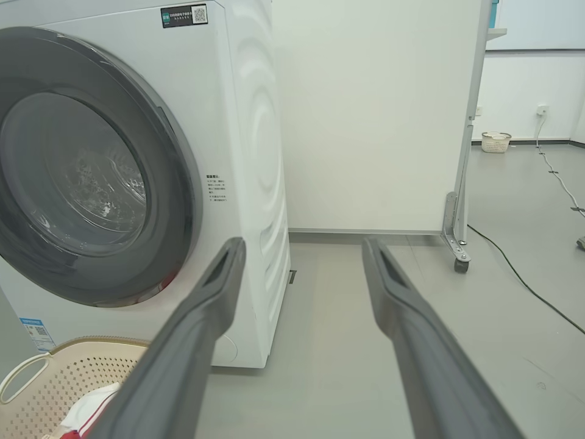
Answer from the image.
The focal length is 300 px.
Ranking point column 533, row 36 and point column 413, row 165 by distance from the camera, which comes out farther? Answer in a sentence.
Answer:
Point column 533, row 36, it's more distant.
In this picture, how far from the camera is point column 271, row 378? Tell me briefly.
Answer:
Somewhere near 26.2 inches.
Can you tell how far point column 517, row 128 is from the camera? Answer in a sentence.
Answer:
It's about 117.9 inches away.
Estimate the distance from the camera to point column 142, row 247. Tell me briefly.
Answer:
About 20.9 inches from the camera.
